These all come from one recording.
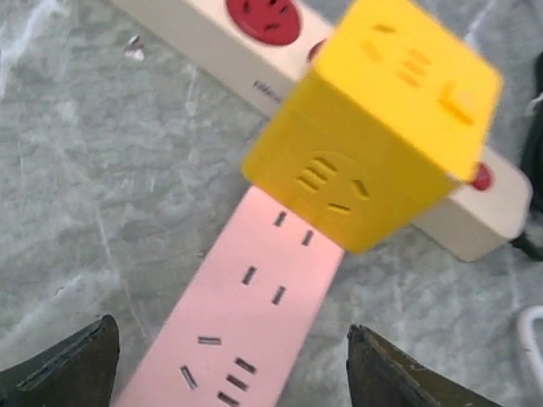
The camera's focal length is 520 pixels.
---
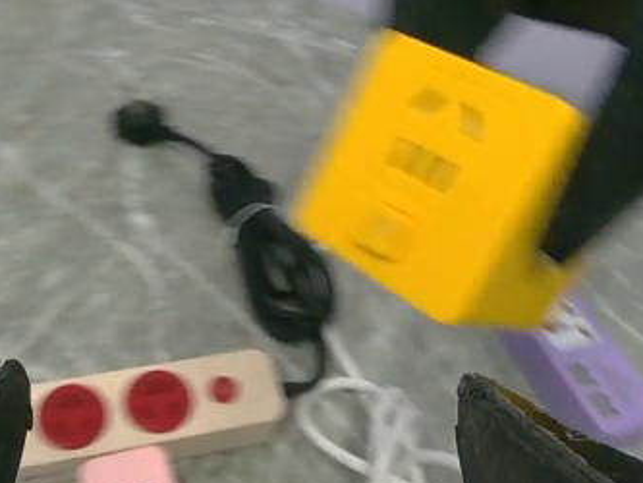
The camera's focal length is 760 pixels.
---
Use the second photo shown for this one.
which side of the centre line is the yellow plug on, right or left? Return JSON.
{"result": "right"}
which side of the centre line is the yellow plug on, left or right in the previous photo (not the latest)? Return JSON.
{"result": "right"}
